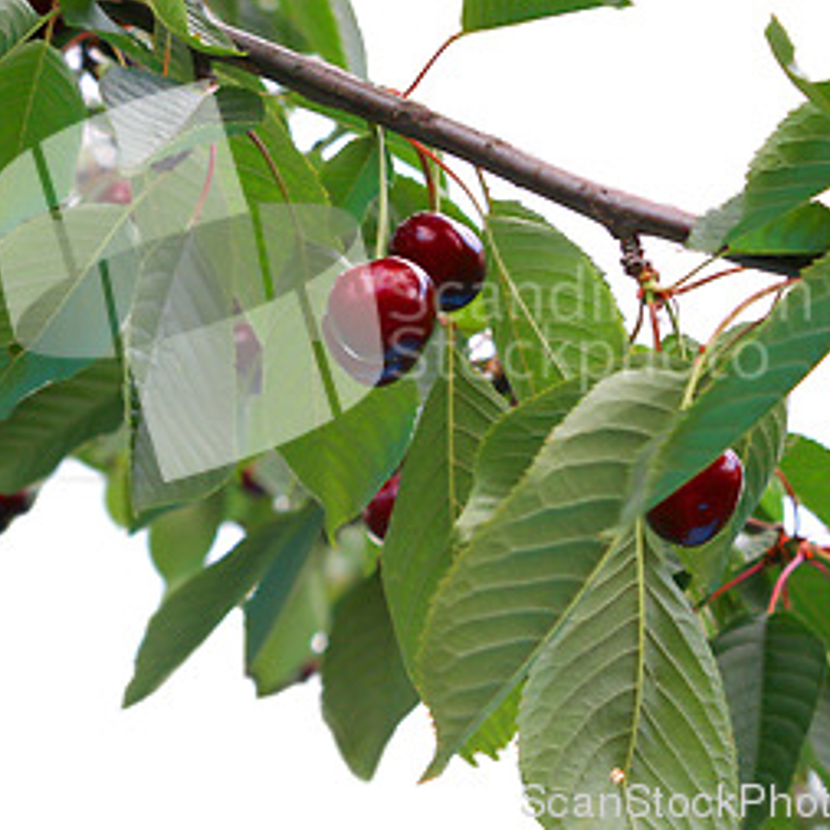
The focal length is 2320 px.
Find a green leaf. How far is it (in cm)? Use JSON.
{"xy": [536, 556], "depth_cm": 39.0}
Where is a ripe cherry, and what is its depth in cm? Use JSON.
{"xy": [378, 319], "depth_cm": 44.2}
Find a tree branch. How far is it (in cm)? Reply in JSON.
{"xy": [319, 80], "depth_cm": 48.1}
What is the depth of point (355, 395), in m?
0.471
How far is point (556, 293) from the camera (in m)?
0.474
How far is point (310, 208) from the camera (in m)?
0.476
